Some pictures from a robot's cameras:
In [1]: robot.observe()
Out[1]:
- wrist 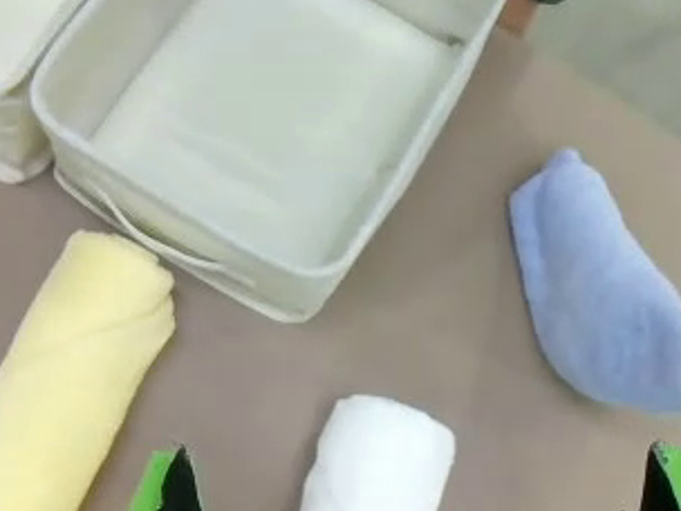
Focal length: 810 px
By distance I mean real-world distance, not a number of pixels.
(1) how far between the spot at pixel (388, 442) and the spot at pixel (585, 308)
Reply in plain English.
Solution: Measured point to point, the spot at pixel (388, 442) and the spot at pixel (585, 308) are 16.0 centimeters apart.
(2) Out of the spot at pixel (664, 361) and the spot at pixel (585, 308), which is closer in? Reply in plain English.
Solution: Comparing the spot at pixel (664, 361) and the spot at pixel (585, 308), the smaller distance from the camera belongs to the spot at pixel (664, 361).
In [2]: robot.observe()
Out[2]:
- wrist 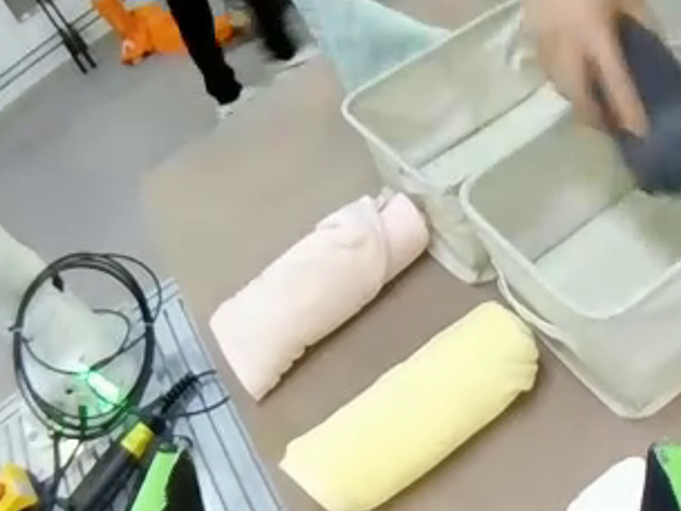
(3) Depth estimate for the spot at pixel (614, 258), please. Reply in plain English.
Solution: The camera sees the spot at pixel (614, 258) at a depth of 73.5 centimeters.
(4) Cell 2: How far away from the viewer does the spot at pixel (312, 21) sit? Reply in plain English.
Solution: Seen from the camera, the spot at pixel (312, 21) lies at a depth of 103.2 centimeters.
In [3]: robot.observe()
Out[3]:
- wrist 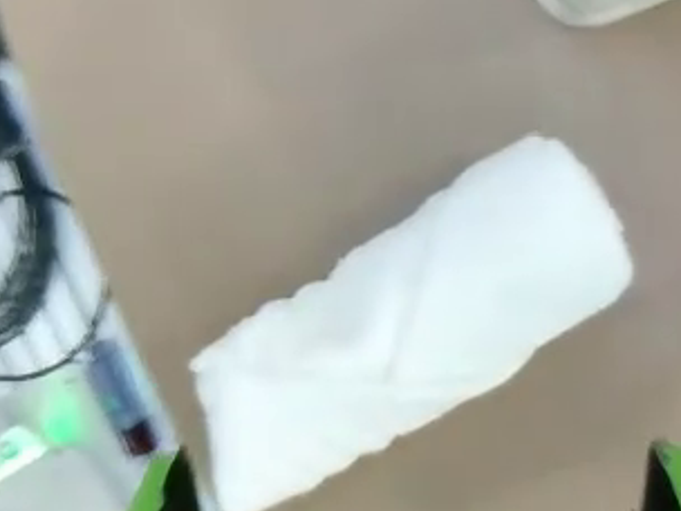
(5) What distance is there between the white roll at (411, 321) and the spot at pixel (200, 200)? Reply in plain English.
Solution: The Euclidean distance from the white roll at (411, 321) to the spot at pixel (200, 200) measures 15.0 centimeters.
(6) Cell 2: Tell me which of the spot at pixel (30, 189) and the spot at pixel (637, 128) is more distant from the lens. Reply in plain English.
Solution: Of the spot at pixel (30, 189) and the spot at pixel (637, 128), the more remote from the camera is the spot at pixel (30, 189).
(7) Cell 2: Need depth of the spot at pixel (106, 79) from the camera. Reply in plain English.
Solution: The camera's distance to the spot at pixel (106, 79) comes out to 398.7 centimeters.
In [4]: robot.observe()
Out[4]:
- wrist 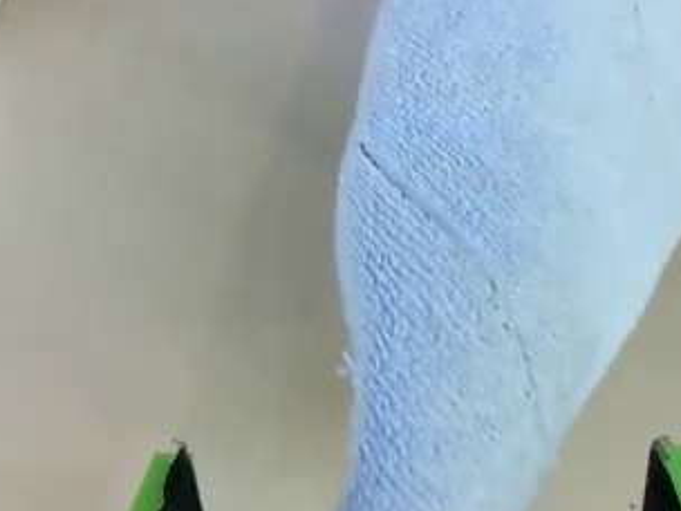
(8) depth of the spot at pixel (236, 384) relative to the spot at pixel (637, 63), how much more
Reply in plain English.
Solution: In this image, the spot at pixel (236, 384) is behind the spot at pixel (637, 63) by roughly 15.6 centimeters.
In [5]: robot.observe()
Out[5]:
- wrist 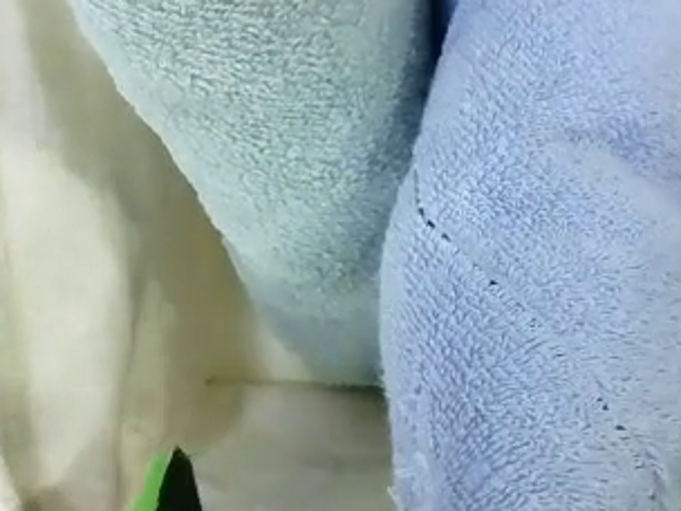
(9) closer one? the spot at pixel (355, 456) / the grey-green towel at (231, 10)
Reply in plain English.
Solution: Between the spot at pixel (355, 456) and the grey-green towel at (231, 10), the one that comes first in depth is the grey-green towel at (231, 10).
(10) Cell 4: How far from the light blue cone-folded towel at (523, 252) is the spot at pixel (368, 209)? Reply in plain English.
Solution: A straight line from the spot at pixel (368, 209) to the light blue cone-folded towel at (523, 252) would be 2.8 centimeters long.
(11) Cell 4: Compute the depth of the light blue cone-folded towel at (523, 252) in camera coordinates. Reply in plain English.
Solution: From where the picture was taken, the light blue cone-folded towel at (523, 252) is about 14.0 centimeters away.
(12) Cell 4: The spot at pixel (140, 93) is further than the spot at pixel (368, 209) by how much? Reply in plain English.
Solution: Subtracting the depth of the spot at pixel (368, 209) from that of the spot at pixel (140, 93) gives 14.4 centimeters.
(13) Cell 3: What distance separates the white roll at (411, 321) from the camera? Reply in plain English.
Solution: The distance from the camera to the white roll at (411, 321) is 34.3 centimeters.
